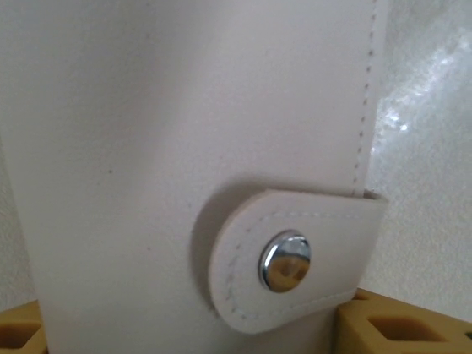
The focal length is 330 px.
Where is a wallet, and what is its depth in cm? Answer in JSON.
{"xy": [185, 146], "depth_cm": 4.9}
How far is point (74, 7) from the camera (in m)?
0.043
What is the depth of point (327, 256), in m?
0.060
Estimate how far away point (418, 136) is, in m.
0.082
